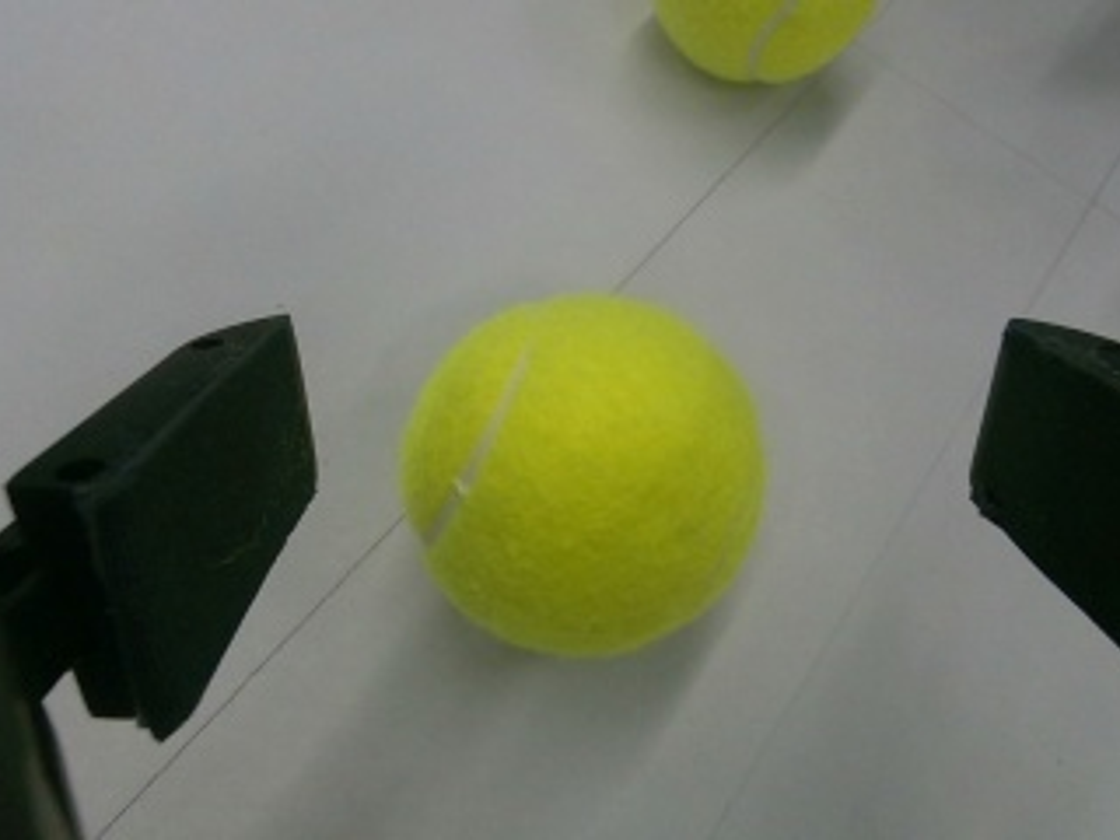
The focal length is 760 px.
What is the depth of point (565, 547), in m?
0.113
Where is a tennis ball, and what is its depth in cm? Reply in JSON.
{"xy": [582, 467], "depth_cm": 11.3}
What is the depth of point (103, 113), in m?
0.194
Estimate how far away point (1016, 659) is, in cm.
17.7
